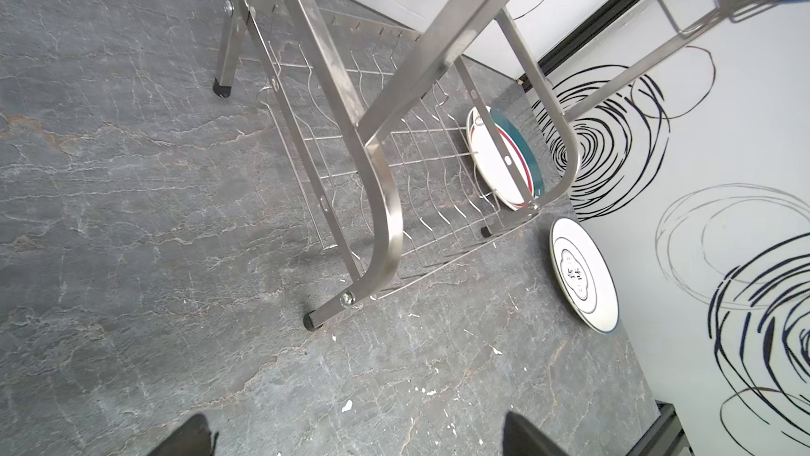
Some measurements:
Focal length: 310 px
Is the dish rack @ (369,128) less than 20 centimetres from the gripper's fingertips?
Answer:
yes
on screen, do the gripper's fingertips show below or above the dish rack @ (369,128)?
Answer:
below
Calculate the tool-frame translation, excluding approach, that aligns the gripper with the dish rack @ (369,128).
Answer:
right by 0.7 centimetres / up by 6.7 centimetres
